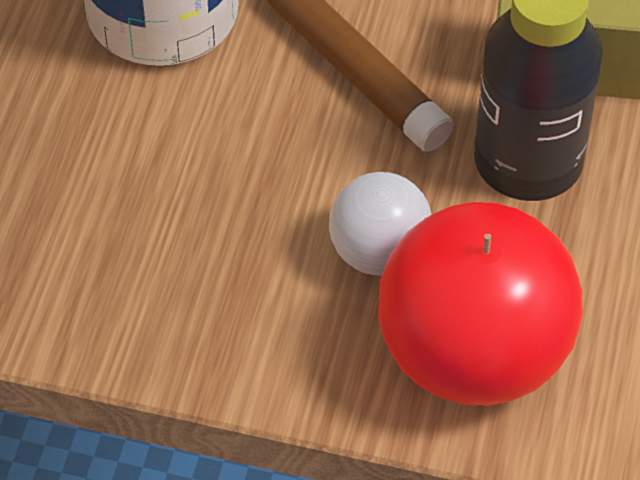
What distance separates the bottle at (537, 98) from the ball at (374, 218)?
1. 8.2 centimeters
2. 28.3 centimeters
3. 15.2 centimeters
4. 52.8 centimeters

1

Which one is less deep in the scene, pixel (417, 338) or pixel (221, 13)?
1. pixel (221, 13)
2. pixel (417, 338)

2

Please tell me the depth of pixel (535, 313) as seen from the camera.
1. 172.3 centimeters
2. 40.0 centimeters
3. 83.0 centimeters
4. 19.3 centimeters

3

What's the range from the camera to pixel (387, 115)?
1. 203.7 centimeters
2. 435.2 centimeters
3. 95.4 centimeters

3

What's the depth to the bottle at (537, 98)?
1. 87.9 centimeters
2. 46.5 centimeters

1

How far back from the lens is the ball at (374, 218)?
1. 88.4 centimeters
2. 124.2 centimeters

1

